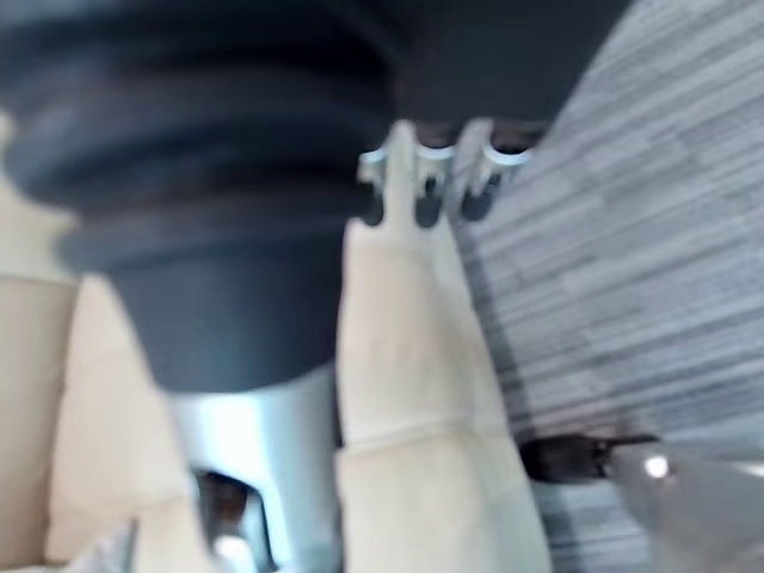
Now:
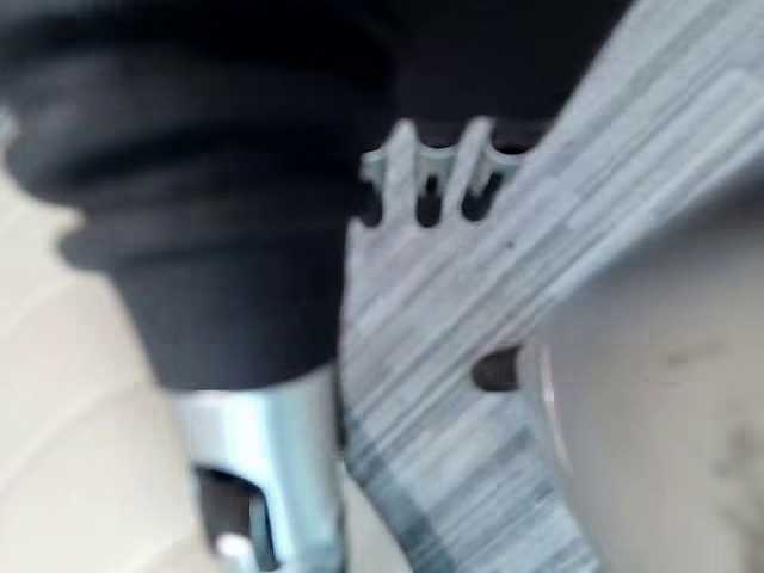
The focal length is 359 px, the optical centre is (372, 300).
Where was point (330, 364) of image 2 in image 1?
on the gripper
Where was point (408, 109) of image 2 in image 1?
on the gripper
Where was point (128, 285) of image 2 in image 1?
on the gripper
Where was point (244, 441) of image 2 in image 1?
moved
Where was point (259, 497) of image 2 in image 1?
moved
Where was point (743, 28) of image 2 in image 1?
out of view
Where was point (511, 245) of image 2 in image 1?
out of view
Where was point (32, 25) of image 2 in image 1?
on the gripper
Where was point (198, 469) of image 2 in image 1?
on the gripper
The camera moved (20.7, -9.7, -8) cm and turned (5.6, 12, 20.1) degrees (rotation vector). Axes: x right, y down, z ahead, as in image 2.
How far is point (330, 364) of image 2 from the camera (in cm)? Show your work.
In image 1: it moves with the camera, so can't triangulate
Estimated depth ≈ 7.0 cm
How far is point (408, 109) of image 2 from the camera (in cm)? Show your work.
In image 1: it moves with the camera, so can't triangulate
Estimated depth ≈ 7.2 cm
